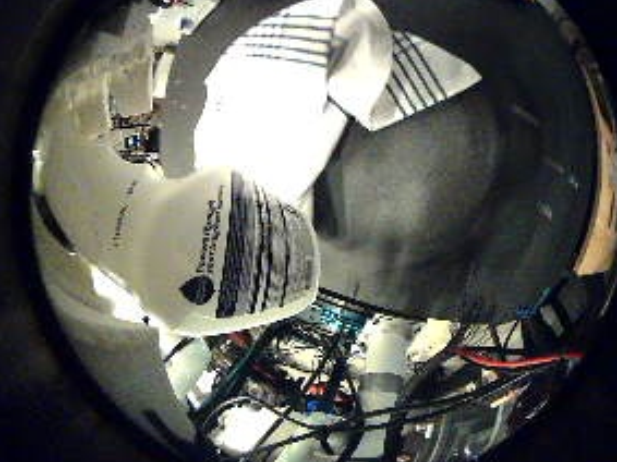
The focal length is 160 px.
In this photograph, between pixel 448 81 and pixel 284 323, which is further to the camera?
pixel 284 323

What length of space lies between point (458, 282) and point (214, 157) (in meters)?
0.44

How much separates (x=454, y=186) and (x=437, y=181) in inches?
0.86

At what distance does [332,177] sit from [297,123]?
8.0 cm

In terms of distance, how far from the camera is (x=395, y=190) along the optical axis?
0.16 metres

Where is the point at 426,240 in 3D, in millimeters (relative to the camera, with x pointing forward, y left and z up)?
(170, -140, -18)

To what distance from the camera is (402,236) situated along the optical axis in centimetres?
18.2

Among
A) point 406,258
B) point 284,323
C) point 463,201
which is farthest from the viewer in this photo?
point 284,323

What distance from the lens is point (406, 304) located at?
219 millimetres

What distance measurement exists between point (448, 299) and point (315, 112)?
315 mm

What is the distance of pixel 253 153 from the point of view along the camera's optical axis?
214 mm

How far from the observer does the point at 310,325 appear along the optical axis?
502 millimetres

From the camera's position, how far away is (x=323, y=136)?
163mm

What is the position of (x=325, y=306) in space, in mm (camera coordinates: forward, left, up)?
(416, -41, -196)

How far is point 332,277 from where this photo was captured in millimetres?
259

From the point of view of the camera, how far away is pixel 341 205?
7.96 inches

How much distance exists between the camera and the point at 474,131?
0.312 ft

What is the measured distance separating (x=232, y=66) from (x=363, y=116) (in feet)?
0.61

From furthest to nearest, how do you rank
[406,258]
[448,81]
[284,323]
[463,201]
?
1. [284,323]
2. [406,258]
3. [463,201]
4. [448,81]

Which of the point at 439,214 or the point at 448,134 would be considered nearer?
the point at 448,134

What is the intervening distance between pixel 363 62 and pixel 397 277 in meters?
0.26

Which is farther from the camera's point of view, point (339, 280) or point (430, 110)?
point (339, 280)

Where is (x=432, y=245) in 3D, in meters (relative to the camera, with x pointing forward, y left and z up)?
(0.168, -0.149, -0.024)
